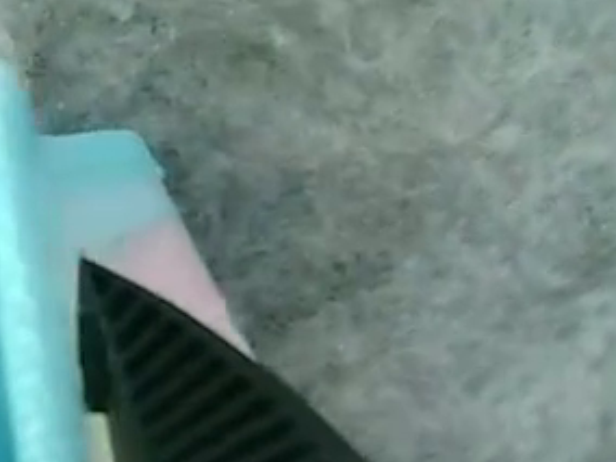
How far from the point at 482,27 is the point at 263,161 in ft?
0.15

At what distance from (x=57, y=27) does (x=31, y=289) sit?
0.08m

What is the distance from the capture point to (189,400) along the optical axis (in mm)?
103

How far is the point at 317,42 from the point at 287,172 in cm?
2.3

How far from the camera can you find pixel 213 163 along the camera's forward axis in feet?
0.56

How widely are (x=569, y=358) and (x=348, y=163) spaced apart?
5.3 cm

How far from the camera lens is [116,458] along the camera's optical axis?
0.325 ft

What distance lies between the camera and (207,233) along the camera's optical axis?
17.2 centimetres

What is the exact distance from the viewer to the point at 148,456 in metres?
0.10

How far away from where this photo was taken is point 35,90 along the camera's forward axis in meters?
0.17

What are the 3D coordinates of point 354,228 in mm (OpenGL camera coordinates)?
(8, 0, -178)

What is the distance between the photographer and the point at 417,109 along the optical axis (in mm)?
177

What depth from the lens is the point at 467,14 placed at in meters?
0.18

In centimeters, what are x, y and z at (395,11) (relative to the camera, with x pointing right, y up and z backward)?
(1.5, 3.8, -17.5)

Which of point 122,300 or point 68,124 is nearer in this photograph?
point 122,300

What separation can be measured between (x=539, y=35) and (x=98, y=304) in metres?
0.10

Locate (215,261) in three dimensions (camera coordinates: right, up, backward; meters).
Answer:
(-0.016, -0.005, -0.173)

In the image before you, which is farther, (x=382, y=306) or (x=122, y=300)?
(x=382, y=306)

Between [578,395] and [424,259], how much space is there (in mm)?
37

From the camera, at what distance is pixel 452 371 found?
18.3 centimetres
